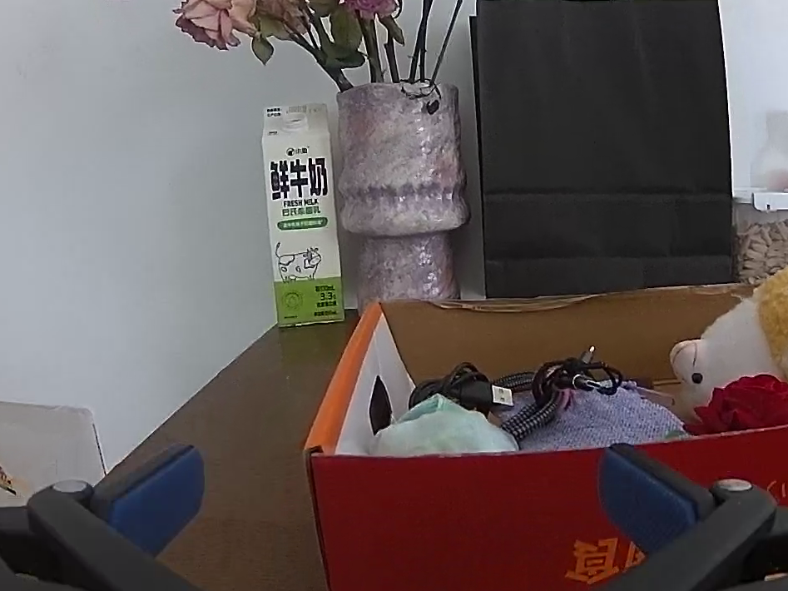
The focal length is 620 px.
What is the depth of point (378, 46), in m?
0.57
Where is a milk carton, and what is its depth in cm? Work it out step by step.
Position in the image: (299, 161)
Endpoints: (269, 217), (335, 212)
Span in pixels = sqrt((335 - 269)^2 + (217 - 212)^2) = 66 px
Physical span: about 6.9 cm
Depth = focal length * physical span / span in pixels = 620 * 6.9 / 66 = 64.8 cm
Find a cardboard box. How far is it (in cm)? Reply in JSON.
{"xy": [438, 533], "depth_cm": 19.8}
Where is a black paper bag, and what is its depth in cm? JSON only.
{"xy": [604, 135], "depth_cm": 57.2}
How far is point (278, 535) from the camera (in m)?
0.28
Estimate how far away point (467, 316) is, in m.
0.41
